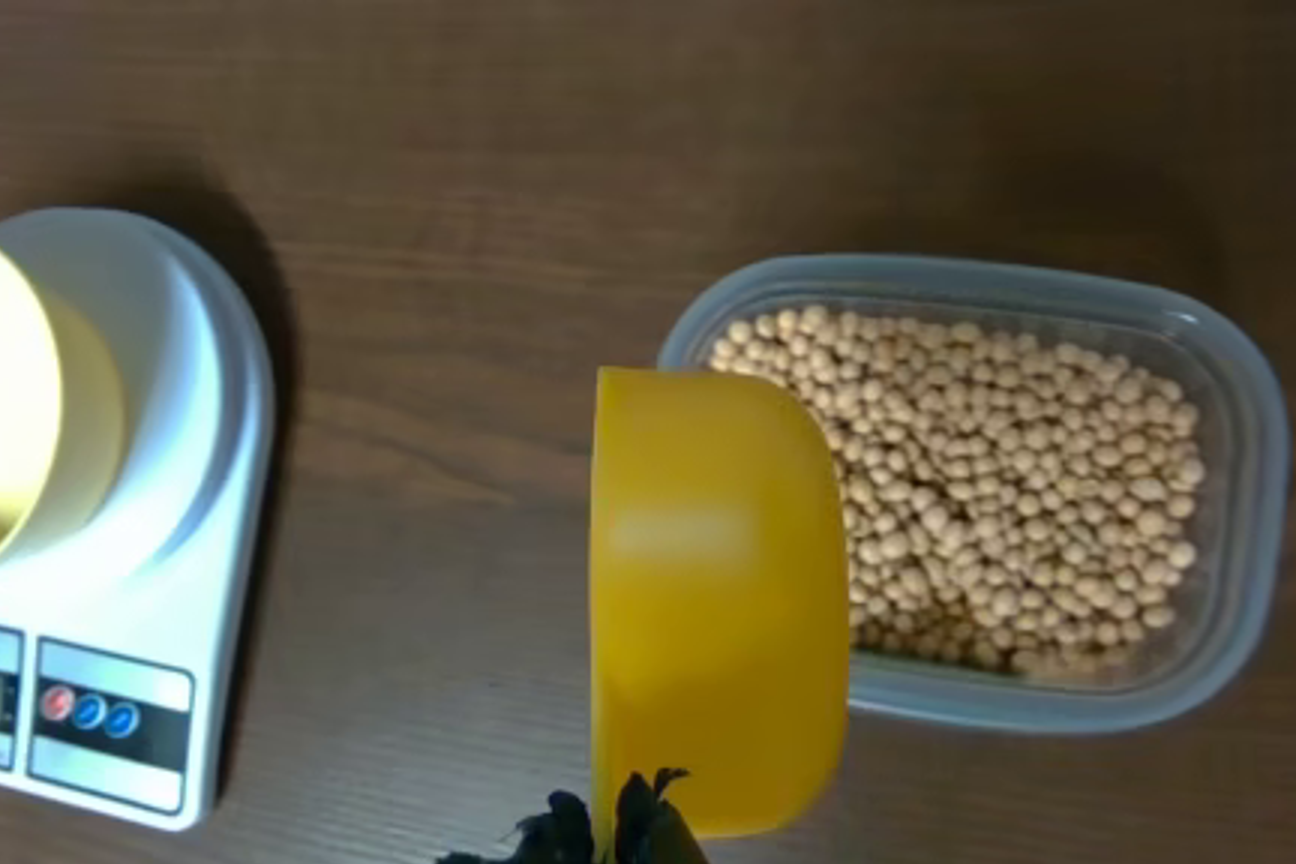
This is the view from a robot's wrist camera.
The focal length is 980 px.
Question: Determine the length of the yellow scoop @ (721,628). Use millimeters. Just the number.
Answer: 55

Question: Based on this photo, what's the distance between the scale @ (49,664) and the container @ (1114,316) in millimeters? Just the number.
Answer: 370

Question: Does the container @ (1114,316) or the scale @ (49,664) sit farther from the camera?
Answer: scale

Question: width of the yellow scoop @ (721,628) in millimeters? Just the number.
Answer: 30

